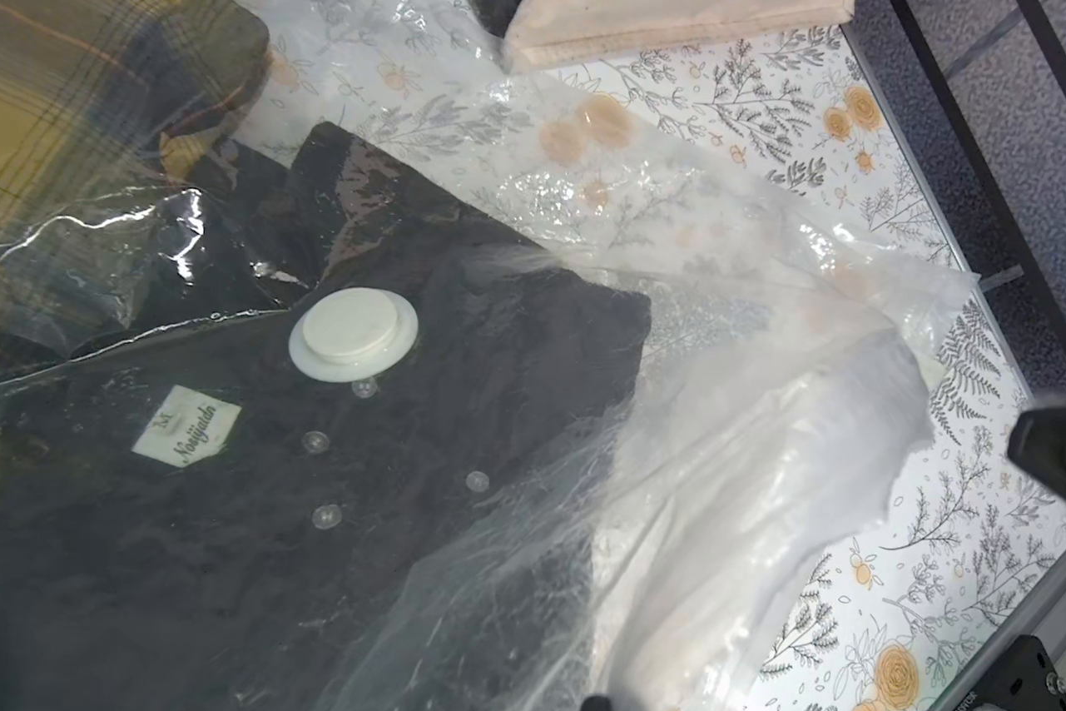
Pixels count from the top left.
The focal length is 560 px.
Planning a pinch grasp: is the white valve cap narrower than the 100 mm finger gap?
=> Yes.
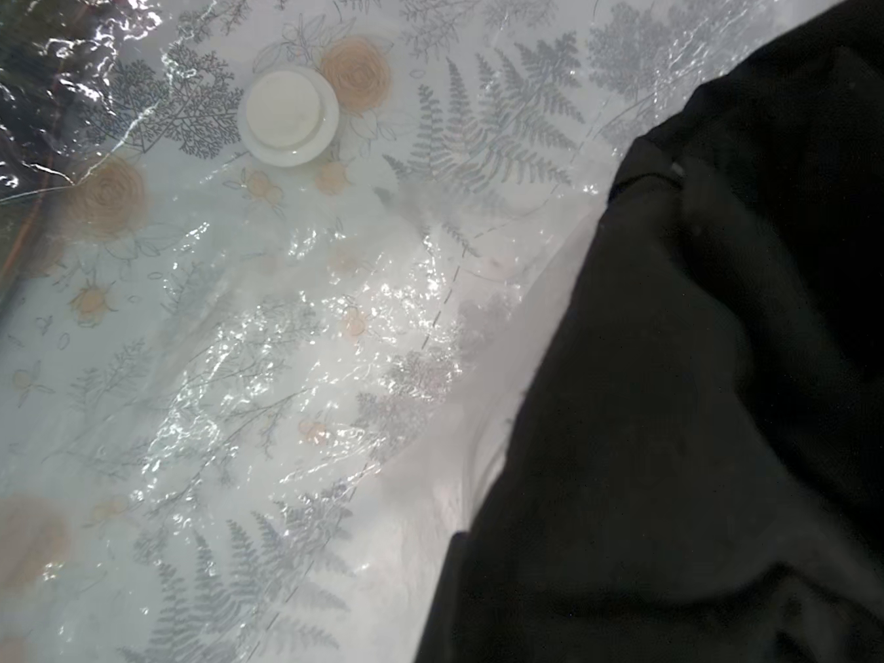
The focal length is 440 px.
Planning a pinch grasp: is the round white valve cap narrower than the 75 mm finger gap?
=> Yes.
